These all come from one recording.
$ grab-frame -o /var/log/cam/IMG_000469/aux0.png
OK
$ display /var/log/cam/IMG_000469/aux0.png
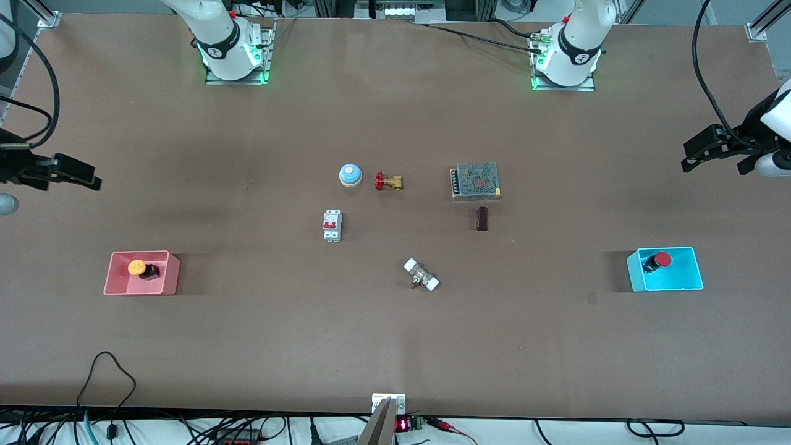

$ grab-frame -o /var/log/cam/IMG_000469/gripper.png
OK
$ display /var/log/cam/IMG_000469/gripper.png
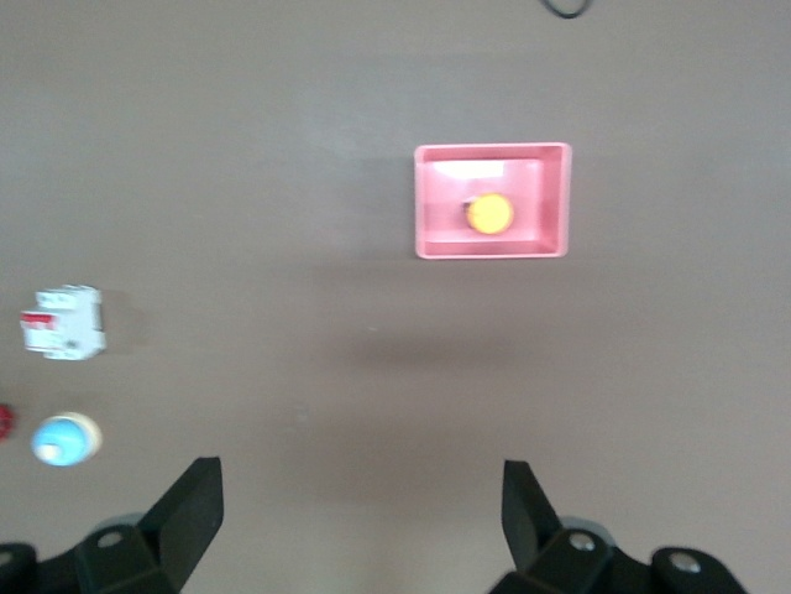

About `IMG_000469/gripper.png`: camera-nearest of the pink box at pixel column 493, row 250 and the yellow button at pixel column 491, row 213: yellow button
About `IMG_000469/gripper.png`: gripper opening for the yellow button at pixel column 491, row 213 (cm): 4.3
